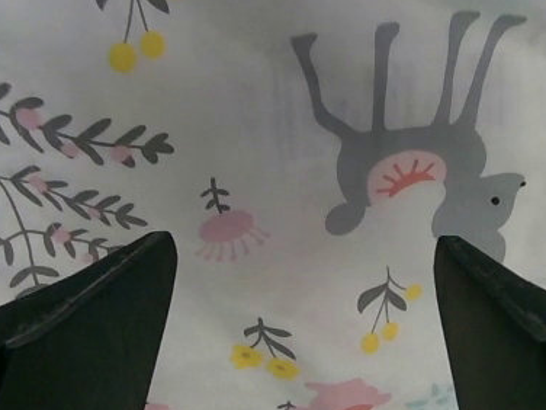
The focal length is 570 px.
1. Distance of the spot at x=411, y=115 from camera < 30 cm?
yes
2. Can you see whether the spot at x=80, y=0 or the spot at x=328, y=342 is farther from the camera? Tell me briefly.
the spot at x=328, y=342
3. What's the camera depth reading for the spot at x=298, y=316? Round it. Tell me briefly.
About 22 cm.
